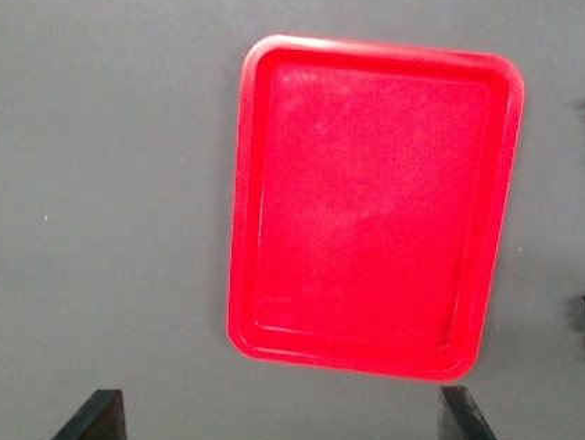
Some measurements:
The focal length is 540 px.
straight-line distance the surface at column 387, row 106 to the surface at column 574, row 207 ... 21.5 centimeters
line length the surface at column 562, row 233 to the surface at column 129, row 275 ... 46.1 centimeters
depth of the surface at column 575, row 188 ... 52.2 centimeters
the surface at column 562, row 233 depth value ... 53.4 centimeters
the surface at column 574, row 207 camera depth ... 52.6 centimeters
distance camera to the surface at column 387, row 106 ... 52.4 centimeters
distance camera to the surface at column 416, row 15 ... 50.2 centimeters
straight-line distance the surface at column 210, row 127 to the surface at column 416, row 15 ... 22.9 centimeters
